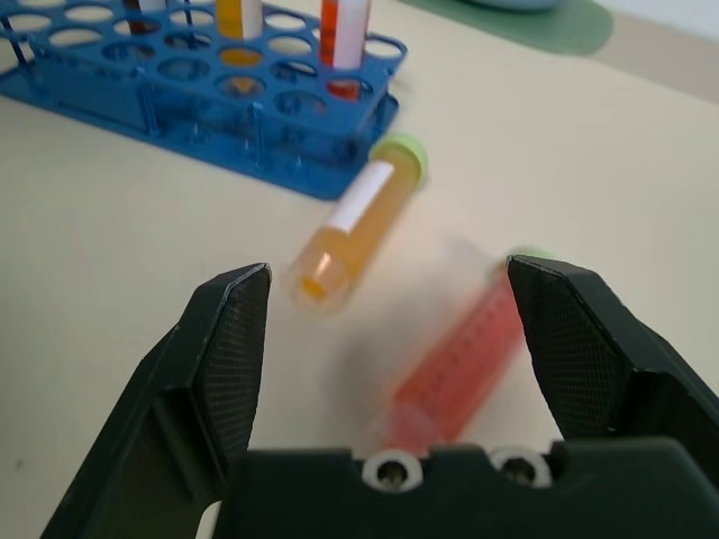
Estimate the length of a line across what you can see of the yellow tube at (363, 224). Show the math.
Physical span ≈ 2.8 cm
Edges: (336, 207), (383, 237)
Span in the image = √((383 - 336)² + (237 - 207)²) = 56 px
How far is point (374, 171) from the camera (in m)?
0.23
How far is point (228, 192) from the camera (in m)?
0.24
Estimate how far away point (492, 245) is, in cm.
24.0
